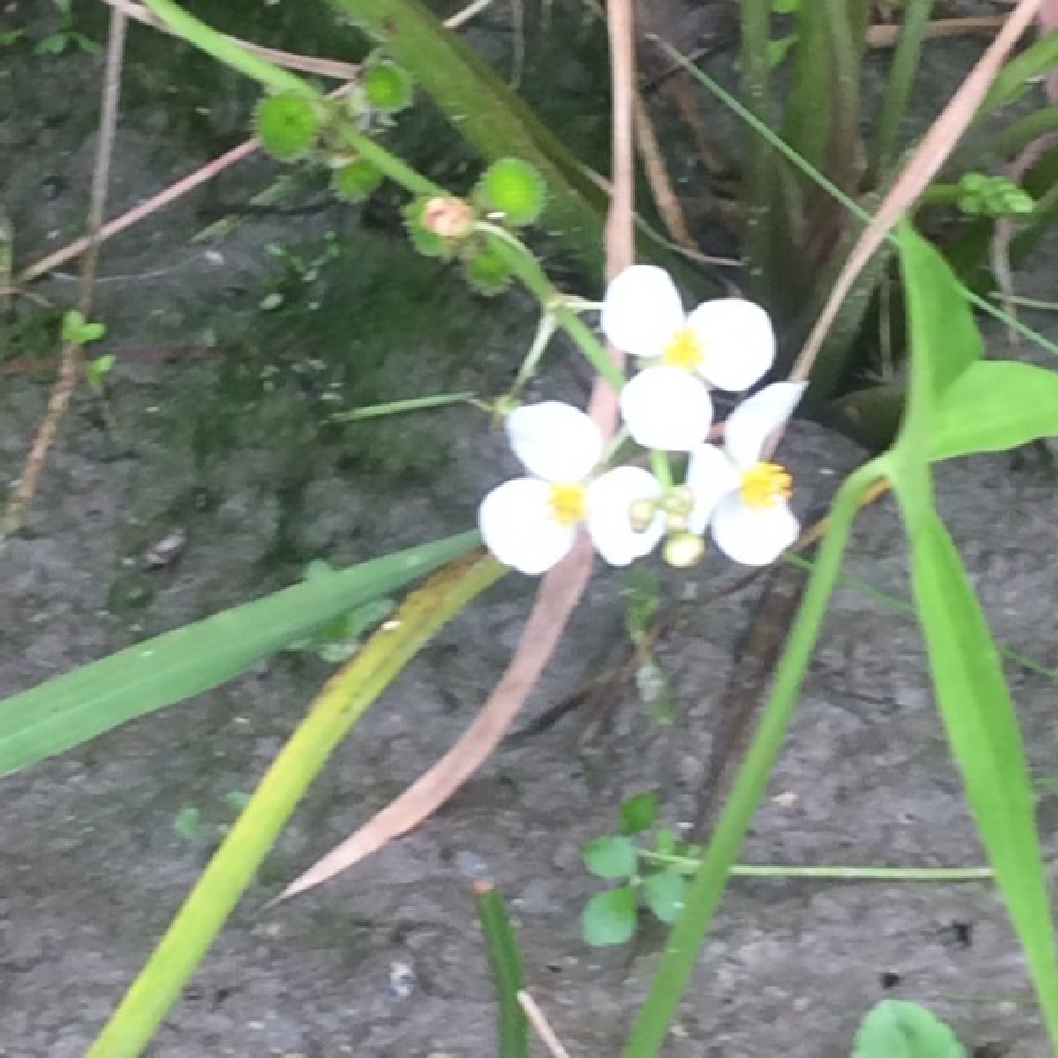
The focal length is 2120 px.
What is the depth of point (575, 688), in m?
0.32
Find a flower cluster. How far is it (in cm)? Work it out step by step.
Pixel: (655, 424)
Endpoints: (517, 568), (774, 339)
Size in pixels = √((774 − 517)² + (568 − 339)²) = 344 px
Real size ≈ 4.2 cm
Depth = focal length × real size ÷ size in pixels = 2120 × 4.2 ÷ 344 = 25.9 cm
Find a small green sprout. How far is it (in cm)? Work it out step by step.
Pixel: (632, 877)
Endpoints: (614, 944), (651, 794)
Size in pixels = √((651 − 614)² + (944 − 794)²) = 154 px
Real size ≈ 2.2 cm
Depth = focal length × real size ÷ size in pixels = 2120 × 2.2 ÷ 154 = 30.3 cm
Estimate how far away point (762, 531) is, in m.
0.27
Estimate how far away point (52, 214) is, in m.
0.35
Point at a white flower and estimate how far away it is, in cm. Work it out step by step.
Pixel: (565, 494)
Endpoints: (508, 438), (653, 547)
Size in pixels = √((653 − 508)² + (547 − 438)²) = 181 px
Real size ≈ 2.2 cm
Depth = focal length × real size ÷ size in pixels = 2120 × 2.2 ÷ 181 = 25.8 cm
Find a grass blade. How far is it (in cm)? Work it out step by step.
Pixel: (284, 799)
Endpoints: (97, 1057), (475, 552)
Size in pixels = √((475 − 97)² + (1057 − 552)²) = 631 px
Real size ≈ 7.7 cm
Depth = focal length × real size ÷ size in pixels = 2120 × 7.7 ÷ 631 = 25.9 cm
